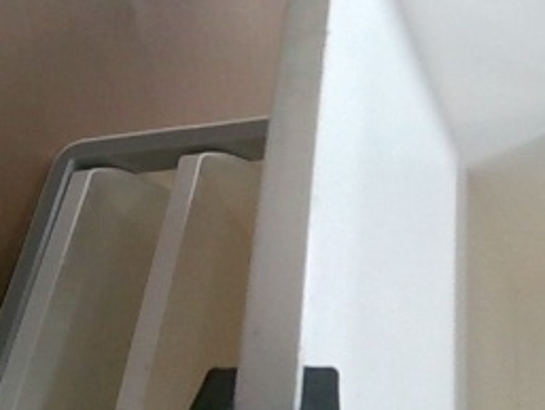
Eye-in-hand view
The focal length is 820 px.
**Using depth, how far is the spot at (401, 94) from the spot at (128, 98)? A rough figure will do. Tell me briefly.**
Estimated: 26 centimeters.

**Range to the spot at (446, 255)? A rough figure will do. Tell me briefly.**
33 centimeters or so.

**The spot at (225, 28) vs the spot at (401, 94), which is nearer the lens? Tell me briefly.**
The spot at (401, 94) is nearer.

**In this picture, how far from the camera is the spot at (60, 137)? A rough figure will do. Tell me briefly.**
About 45 centimeters.

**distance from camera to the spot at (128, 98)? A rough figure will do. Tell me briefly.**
Somewhere near 52 centimeters.

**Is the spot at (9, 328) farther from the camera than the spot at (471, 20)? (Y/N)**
Y.

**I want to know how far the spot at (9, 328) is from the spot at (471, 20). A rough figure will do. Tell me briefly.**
25 centimeters or so.

